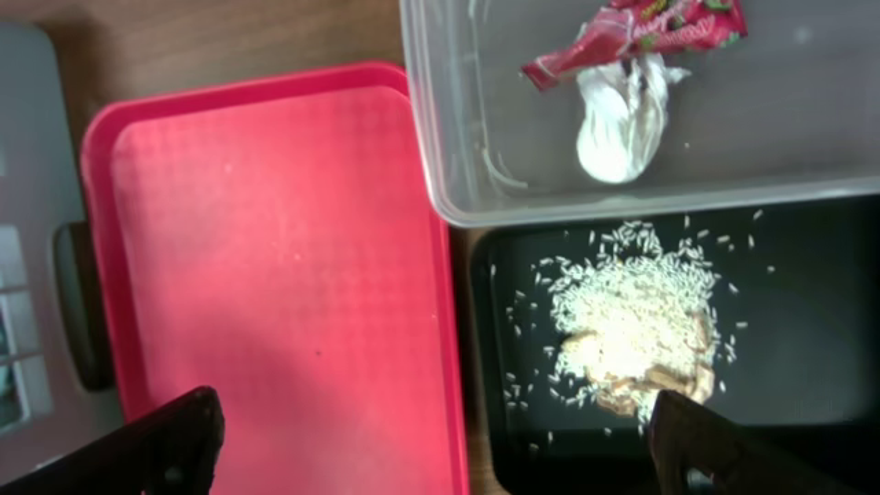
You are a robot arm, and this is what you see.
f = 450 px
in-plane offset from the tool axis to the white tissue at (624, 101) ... Right by 4.3 in, up by 1.6 in.
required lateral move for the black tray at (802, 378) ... Right.
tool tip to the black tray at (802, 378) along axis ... 6.2 in.
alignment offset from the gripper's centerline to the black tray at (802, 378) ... Right by 9.4 in, down by 5.1 in.
